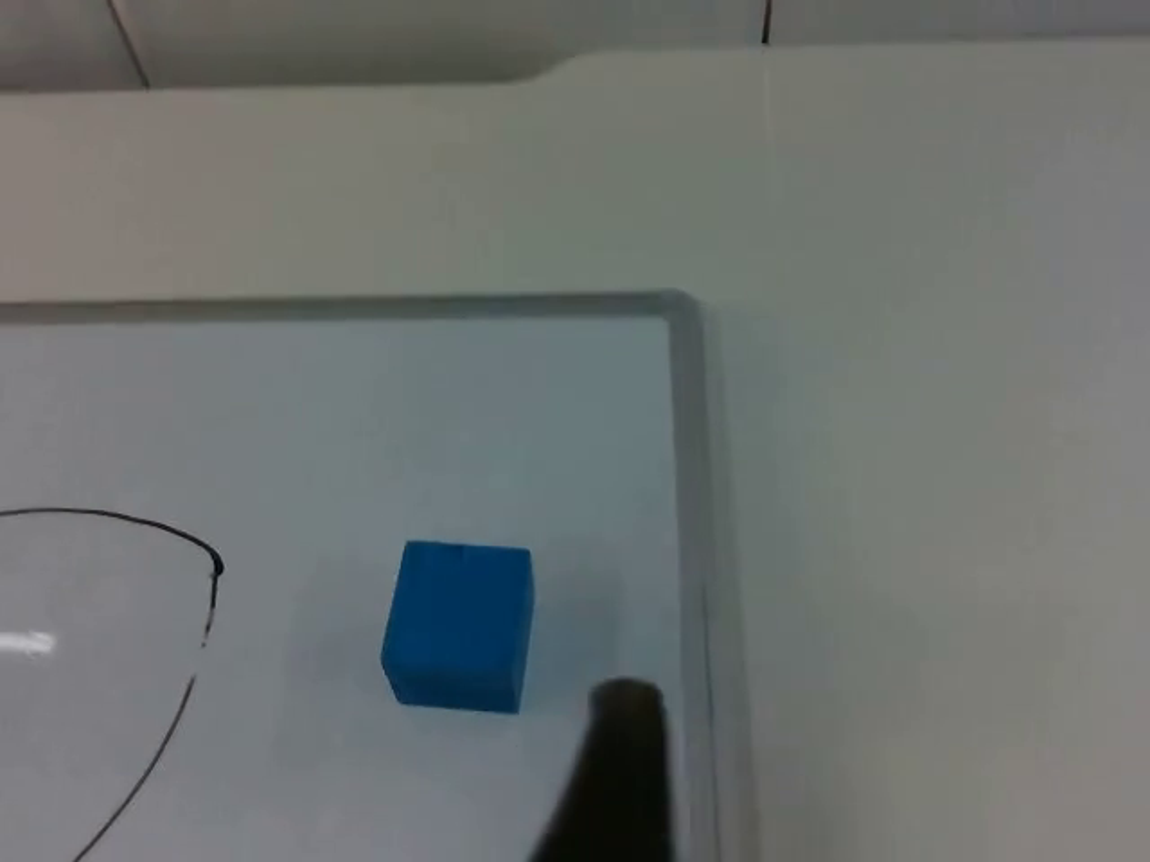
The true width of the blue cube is 53mm.
